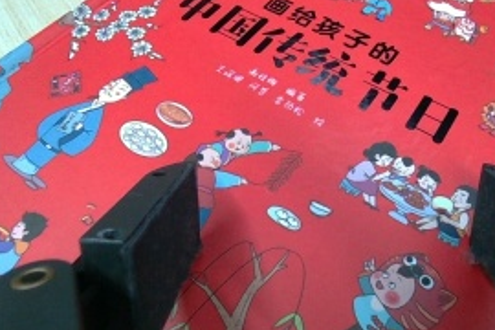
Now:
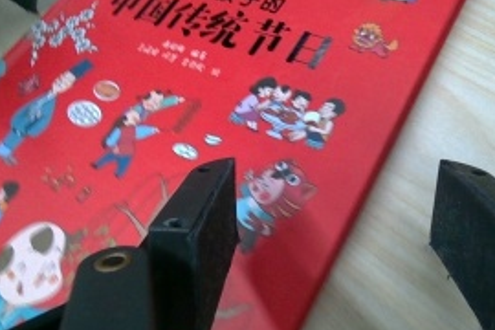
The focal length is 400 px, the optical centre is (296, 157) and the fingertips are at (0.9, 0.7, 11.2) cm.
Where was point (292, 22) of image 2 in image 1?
[409, 81]
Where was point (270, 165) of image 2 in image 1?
[396, 258]
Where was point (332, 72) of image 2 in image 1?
[462, 152]
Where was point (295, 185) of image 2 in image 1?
[430, 289]
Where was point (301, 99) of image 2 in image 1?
[428, 179]
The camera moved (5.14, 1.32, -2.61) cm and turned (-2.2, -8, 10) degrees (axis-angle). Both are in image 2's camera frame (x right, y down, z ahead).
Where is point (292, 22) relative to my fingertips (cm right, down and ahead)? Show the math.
Match in image 1: (409, 81)
Lens distortion: small
Corrected for the turn = (409, 81) rotated by (2.2, 8, -10) degrees = (456, 36)
Disparity in x = 456 - 292 = 164 px
Pixels from centre = 456 - 296 = 160 px
Depth = (focal length × move right - pixels from centre × move ahead) / disparity = (400 × 5.14 - 160 × (-2.61)) / 164 = (2056 - (-417.6)) / 164 = 2473.6 / 164 = 15.1 cm
Right of the camera = (x - centre x) × depth / focal length = (292 - 296) × 15.1 / 400 = -0.2 cm
Down from the camera = (y - centre y) × depth / focal length = (22 - 157) × 15.1 / 400 = -5.1 cm
From the fingertips = (right, down, depth) - fingertips = (-0.2, -5.1, 15.1) - (0.9, 0.7, 11.2) = (-1.1, -5.8, 3.9) cm
Between the fingers? no
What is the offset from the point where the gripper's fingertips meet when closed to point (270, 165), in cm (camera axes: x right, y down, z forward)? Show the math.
Match in image 1: (396, 258)
Lens distortion: small
Corrected for the turn = (396, 258) rotated by (2.2, 8, -10) degrees = (472, 222)
Disparity in x = 472 - 270 = 202 px
Pixels from centre = 472 - 296 = 176 px
Depth = (focal length × move right - pixels from centre × move ahead) / disparity = (400 × 5.14 - 176 × (-2.61)) / 202 = (2056 - (-459.36)) / 202 = 2515.36 / 202 = 12.5 cm
Right of the camera = (x - centre x) × depth / focal length = (270 - 296) × 12.5 / 400 = -0.8 cm
Down from the camera = (y - centre y) × depth / focal length = (165 - 157) × 12.5 / 400 = 0.2 cm
From the fingertips = (right, down, depth) - fingertips = (-0.8, 0.2, 12.5) - (0.9, 0.7, 11.2) = (-1.7, -0.5, 1.3) cm
Between the fingers? maybe
